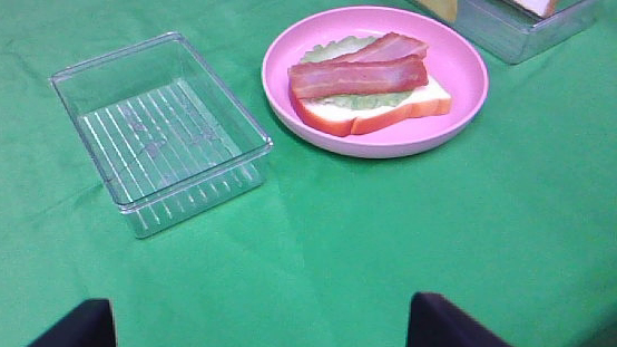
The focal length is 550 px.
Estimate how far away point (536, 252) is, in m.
0.421
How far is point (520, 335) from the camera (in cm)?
37.9
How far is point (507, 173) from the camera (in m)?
0.473
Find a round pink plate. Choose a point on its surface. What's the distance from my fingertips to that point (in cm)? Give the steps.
Where the fingertips would meet: pixel (258, 334), depth ~ 12.1 cm
Round pink plate: pixel (454, 63), depth ~ 54.9 cm
Forward = object depth - fingertip depth = 54.9 - 12.1 = 42.8 cm
Right of the fingertips ~ 19.5 cm
Down from the fingertips ~ -15.7 cm
Straight-line distance = sqrt(forward**2 + right**2 + down**2) = sqrt(42.8**2 + 19.5**2 + (-15.7)**2) = 49.6 cm
